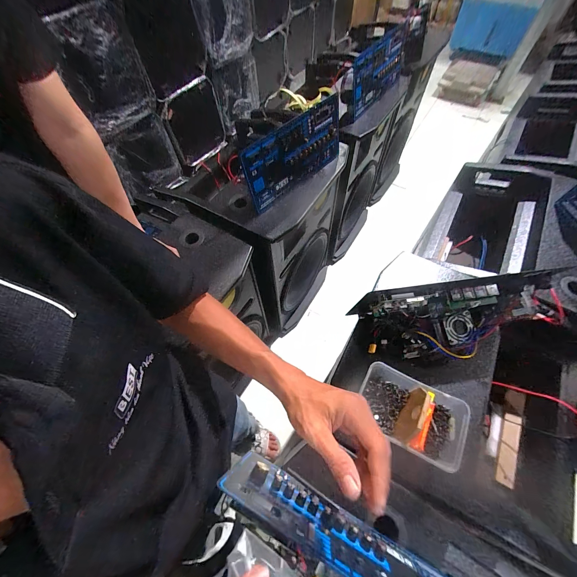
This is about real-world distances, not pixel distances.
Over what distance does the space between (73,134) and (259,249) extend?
0.469 meters

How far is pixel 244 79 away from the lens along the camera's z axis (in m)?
1.467

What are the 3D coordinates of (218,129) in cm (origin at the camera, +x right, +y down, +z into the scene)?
(-41.0, -92.5, 156.1)

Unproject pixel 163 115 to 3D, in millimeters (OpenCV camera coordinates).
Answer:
(-565, -782, 1213)

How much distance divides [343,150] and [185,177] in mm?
944

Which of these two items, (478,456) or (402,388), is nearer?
(402,388)

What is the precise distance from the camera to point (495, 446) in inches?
26.97

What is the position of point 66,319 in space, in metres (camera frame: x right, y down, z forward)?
(-0.129, 0.018, 0.155)

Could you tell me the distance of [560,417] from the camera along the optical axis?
634mm

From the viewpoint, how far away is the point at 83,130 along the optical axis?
0.491 m

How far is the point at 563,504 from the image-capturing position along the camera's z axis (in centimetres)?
56.6

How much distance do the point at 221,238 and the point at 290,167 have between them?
289 mm

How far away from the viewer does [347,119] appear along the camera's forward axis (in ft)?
3.251

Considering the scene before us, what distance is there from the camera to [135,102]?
1.073m

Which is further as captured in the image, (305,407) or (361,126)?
(361,126)

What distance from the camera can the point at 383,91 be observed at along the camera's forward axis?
40.97 inches

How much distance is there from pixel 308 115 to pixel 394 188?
4.387 ft

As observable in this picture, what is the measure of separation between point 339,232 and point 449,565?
1.267 m

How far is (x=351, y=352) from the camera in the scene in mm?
597

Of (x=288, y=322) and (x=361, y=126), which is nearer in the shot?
(x=361, y=126)

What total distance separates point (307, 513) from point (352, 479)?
0.201 metres

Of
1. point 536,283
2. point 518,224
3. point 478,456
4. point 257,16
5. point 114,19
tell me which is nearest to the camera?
point 536,283

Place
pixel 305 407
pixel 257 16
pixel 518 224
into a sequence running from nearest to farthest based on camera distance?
pixel 305 407
pixel 518 224
pixel 257 16
